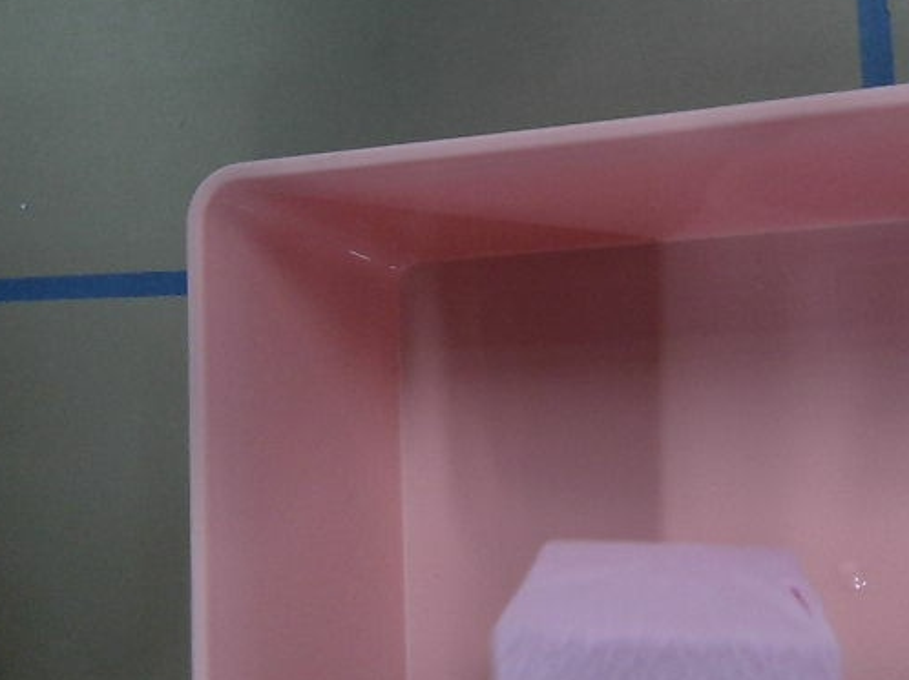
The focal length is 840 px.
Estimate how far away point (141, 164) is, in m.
0.344
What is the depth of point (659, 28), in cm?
29.3
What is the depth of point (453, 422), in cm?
29.7
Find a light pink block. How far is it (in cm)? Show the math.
Location: (643, 651)
Endpoints: (495, 650), (836, 650)
Span in pixels = 836 - 495 = 341 px
Physical span: about 7.2 cm
Distance from the camera = focal length * physical span / span in pixels = 840 * 7.2 / 341 = 17.7 cm
